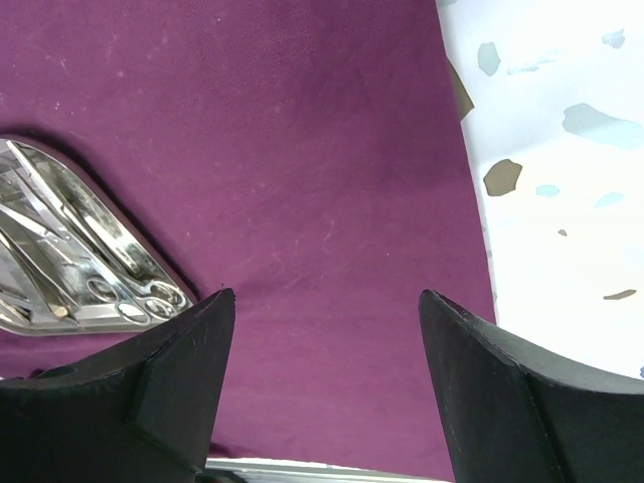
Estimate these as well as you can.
(1) Is it pixel <47, 354> or pixel <168, 89> that's farther from the camera?
Solution: pixel <47, 354>
(2) Could you estimate how far pixel <388, 467> is from the camera? Answer in mm.
Solution: 453
(3) Work out how far pixel <47, 354> is from pixel <289, 296>. Answer in mm.
Solution: 311
(4) Tell which is farther away: pixel <319, 42> or pixel <152, 389>.
Solution: pixel <319, 42>
(5) Tell me the distance between the camera and pixel <298, 406>. Answer in mm.
Solution: 381
(6) Would pixel <289, 296> be more than 460 mm from the camera in this shot? Write 1 for yes and 0 for no.
Solution: 0
(7) Taking depth into account, what's the distance between pixel <298, 406> and pixel <319, 42>? Answer in mm.
Solution: 331
